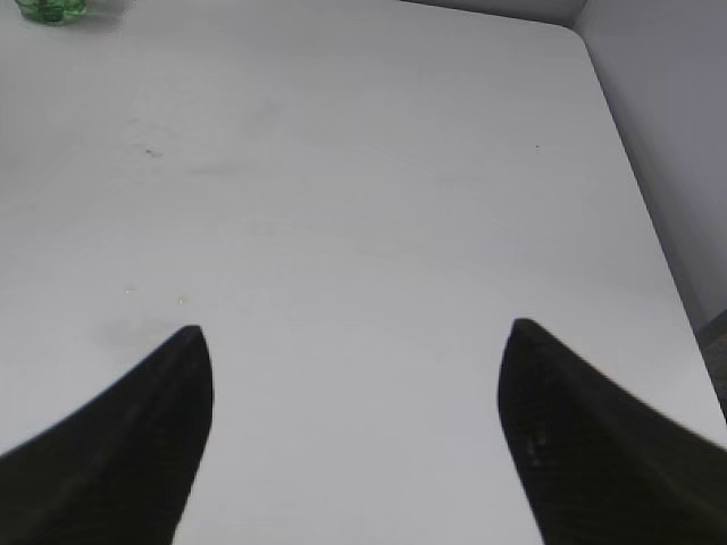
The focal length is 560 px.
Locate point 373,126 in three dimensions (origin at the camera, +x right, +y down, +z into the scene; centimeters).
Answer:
(0.6, -10.9, 48.5)

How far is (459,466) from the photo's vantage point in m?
0.31

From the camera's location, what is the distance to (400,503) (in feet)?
0.96

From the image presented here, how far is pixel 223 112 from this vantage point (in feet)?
1.54

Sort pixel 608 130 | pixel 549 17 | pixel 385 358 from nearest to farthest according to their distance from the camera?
pixel 385 358 → pixel 608 130 → pixel 549 17

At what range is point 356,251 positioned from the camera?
39.6 cm

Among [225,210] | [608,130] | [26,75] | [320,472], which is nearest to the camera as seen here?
[320,472]

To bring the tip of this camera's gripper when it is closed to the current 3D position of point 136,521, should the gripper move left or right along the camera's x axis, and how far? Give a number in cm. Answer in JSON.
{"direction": "left", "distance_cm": 3.2}

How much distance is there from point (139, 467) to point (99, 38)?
52.6 centimetres

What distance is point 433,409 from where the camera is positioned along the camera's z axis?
32.8 centimetres

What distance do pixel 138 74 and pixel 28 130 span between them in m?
0.10

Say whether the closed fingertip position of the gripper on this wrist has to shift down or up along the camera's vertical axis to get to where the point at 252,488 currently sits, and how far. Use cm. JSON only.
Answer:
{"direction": "down", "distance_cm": 9.5}

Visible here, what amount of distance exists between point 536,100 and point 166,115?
1.110 feet

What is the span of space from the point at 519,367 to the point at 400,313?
0.851 ft

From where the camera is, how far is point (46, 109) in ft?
1.46

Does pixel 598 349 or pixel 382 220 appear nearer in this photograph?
pixel 598 349

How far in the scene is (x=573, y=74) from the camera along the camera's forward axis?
1.883ft

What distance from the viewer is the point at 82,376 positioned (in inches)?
12.27

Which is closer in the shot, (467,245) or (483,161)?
(467,245)

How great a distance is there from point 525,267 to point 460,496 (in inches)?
6.88

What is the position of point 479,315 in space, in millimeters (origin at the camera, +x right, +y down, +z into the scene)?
(77, 43, 376)

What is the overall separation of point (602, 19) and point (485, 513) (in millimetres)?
528

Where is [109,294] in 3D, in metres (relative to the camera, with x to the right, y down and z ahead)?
(-0.159, 0.026, 0.348)

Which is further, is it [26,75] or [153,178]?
[26,75]

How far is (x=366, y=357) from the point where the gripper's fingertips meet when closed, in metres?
0.23

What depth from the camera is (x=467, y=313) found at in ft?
1.23

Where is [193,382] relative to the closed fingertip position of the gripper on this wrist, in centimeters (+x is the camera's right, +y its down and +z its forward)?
(-3.2, -0.1, -1.4)
